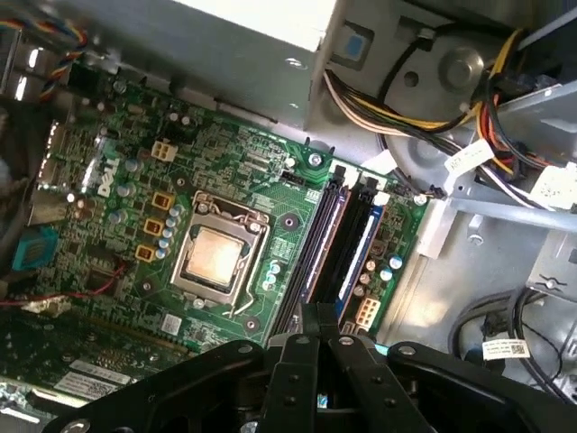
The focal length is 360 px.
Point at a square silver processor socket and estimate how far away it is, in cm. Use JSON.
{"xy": [216, 257], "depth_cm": 23.2}
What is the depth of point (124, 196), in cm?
22.5
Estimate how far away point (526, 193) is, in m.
0.211
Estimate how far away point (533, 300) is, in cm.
23.2
